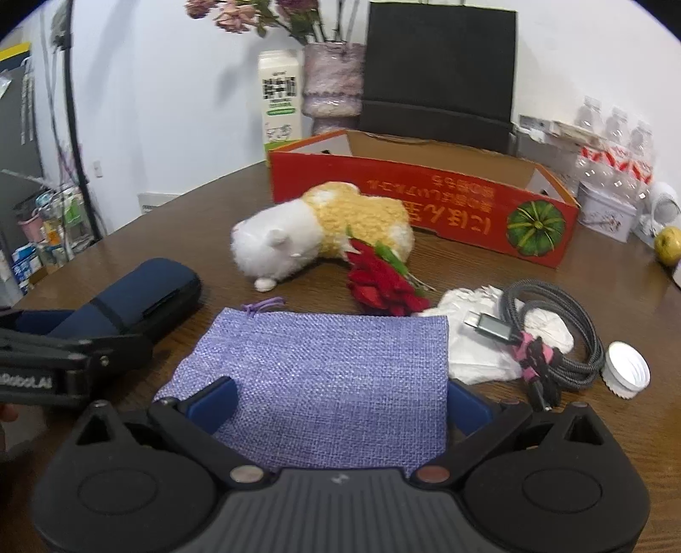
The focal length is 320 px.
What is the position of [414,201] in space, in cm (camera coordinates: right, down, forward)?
(6.9, -10.0, 28.7)

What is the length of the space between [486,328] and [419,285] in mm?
53

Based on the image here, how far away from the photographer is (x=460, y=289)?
0.22 metres

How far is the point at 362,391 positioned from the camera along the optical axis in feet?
0.47

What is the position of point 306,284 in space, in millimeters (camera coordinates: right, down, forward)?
(-27, -16, 233)

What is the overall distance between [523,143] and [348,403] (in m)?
0.48

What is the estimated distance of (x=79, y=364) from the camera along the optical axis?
10.1 centimetres

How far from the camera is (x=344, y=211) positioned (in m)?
0.22

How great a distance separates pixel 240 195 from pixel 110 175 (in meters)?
1.17

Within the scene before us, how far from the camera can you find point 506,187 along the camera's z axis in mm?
241

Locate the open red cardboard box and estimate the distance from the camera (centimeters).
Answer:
(425, 196), 27.9 centimeters

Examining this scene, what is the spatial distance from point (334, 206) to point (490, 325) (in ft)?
0.46

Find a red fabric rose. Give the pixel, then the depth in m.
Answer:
(383, 285), 0.170 m

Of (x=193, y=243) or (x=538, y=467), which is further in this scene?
(x=193, y=243)

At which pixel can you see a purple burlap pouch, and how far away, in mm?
(323, 365), 157 mm

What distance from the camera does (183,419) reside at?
2.92 inches

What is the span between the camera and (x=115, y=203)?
1128 millimetres

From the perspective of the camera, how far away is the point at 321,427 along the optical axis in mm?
133

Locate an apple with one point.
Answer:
(668,244)

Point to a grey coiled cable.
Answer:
[553,332]

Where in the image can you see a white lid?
[628,370]

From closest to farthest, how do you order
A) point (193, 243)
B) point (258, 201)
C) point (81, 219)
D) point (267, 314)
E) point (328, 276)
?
1. point (267, 314)
2. point (328, 276)
3. point (193, 243)
4. point (258, 201)
5. point (81, 219)

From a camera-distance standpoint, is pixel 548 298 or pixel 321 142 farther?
pixel 321 142
